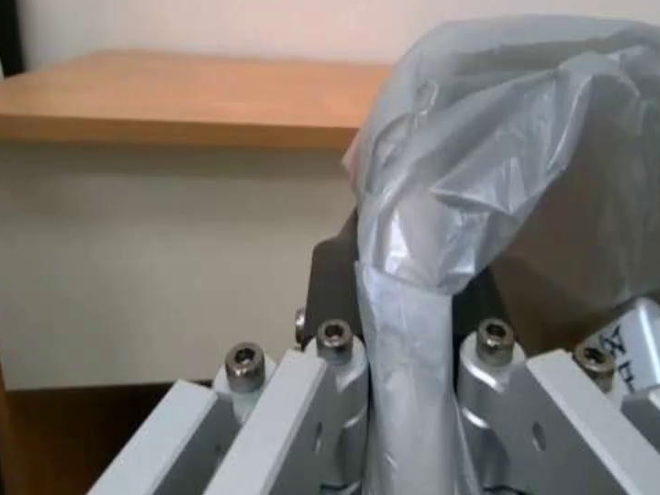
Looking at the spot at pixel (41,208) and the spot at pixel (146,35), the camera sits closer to the spot at pixel (41,208).
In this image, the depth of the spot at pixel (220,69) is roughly 48.6 cm.
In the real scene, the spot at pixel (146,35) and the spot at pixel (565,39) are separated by 57.2 cm, point to point.
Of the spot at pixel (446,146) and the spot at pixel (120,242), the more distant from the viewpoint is the spot at pixel (120,242).
